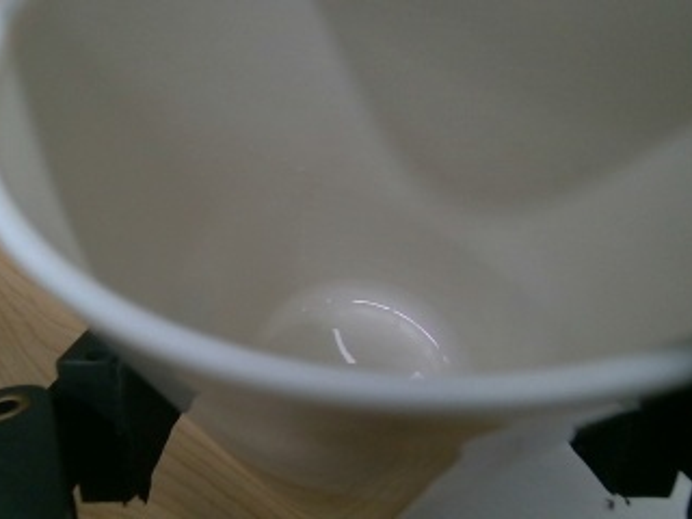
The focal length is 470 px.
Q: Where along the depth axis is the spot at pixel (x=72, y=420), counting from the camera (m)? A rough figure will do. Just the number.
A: 0.06
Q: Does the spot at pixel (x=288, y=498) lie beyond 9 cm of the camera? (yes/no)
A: Yes.
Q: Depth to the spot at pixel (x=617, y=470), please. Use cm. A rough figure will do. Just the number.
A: 7
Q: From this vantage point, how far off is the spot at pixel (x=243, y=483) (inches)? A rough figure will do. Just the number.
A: 6
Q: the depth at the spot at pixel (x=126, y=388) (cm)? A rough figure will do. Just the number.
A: 7
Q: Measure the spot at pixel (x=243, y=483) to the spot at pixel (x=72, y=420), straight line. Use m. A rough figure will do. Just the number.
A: 0.11
